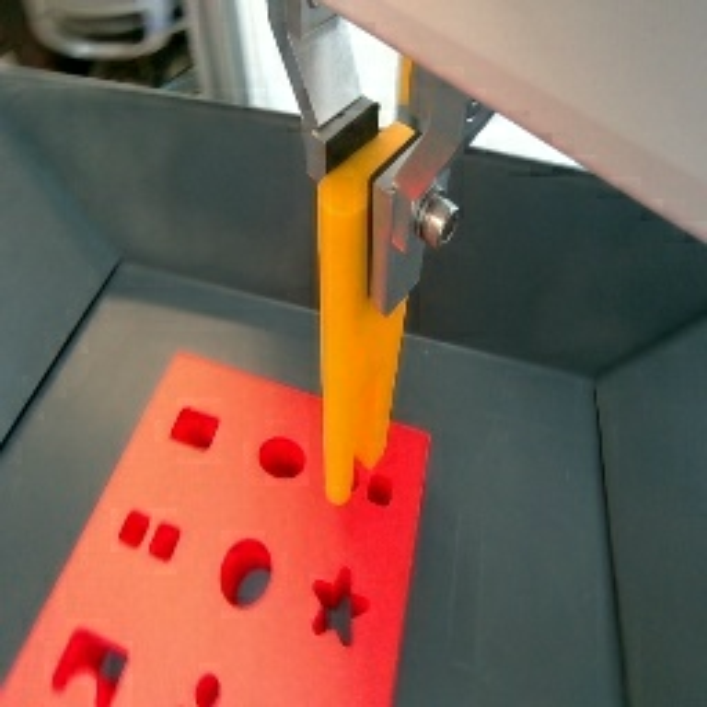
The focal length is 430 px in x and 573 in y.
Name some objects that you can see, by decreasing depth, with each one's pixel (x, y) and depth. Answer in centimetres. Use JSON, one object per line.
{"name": "gray bin", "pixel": [556, 352], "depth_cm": 42.5}
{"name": "red shape sorter board", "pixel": [214, 567], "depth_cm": 29.4}

